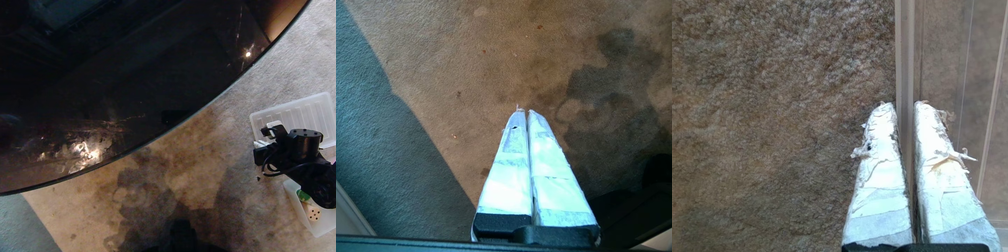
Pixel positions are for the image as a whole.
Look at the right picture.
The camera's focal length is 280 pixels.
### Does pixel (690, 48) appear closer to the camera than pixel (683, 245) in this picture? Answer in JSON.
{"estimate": true}

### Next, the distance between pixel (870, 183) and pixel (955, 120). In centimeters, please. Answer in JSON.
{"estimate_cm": 6.6}

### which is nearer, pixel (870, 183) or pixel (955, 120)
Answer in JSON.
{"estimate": "pixel (870, 183)"}

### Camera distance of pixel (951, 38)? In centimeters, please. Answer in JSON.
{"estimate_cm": 11.2}

